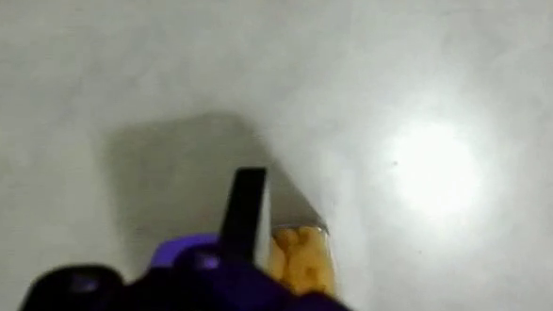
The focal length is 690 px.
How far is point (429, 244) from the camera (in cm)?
54.9
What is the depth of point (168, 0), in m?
0.46
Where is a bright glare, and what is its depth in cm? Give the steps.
Position in the image: (433, 158)
Edge pixels: (397, 175), (475, 160)
Span in pixels = √((475 − 397)² + (175 − 160)²) = 79 px
Real span ≈ 6.1 cm
Distance = focal length × real span / span in pixels = 690 × 6.1 / 79 = 53.3 cm
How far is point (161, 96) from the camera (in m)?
0.48
